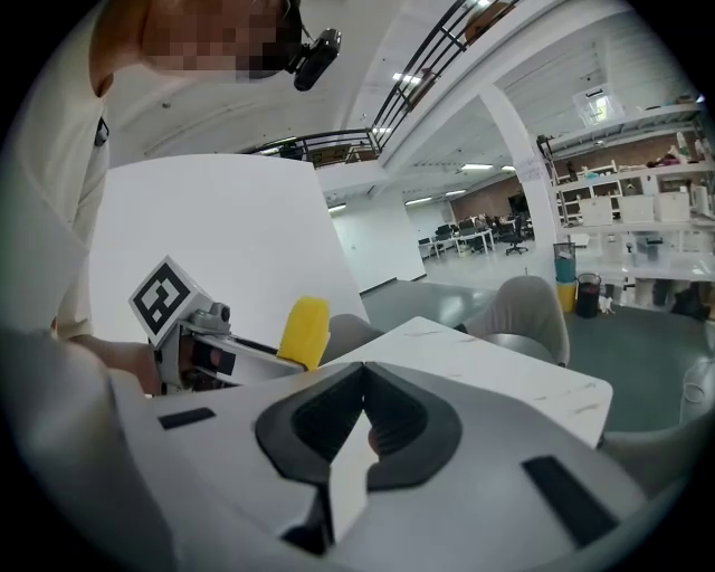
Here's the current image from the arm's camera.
between point (393,287) and the cob at pixel (302,331) which is further from camera
A) point (393,287)
B) the cob at pixel (302,331)
=> A
Give an estimate of the distance between point (504,336) and the cob at pixel (302,331).
A) 0.9 m
B) 1.8 m
C) 0.5 m
=> A
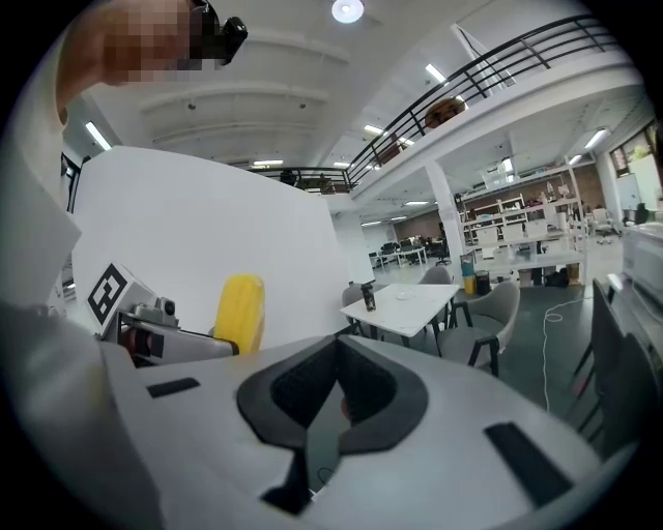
between point (322,160) and point (214,177) which is further from camera
A) point (322,160)
B) point (214,177)
=> A
Give an estimate of the distance between point (214,177) and point (322,160).
A) 5.1 m
B) 2.3 m
C) 3.4 m
=> A
